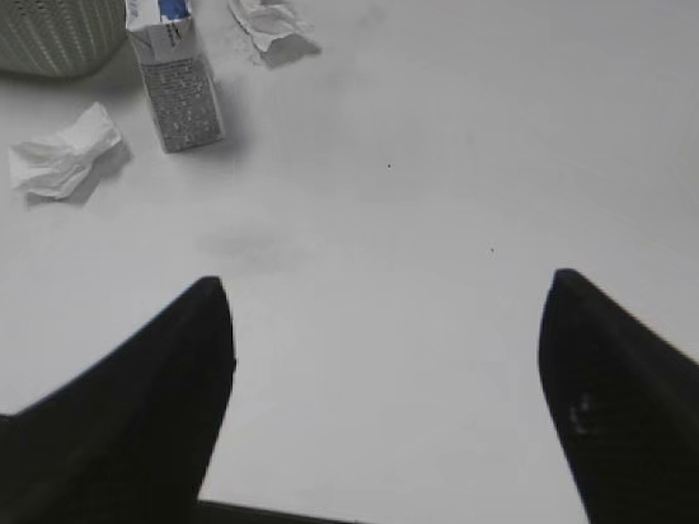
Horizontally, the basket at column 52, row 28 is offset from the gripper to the left.
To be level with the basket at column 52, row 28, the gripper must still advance 0.31 m.
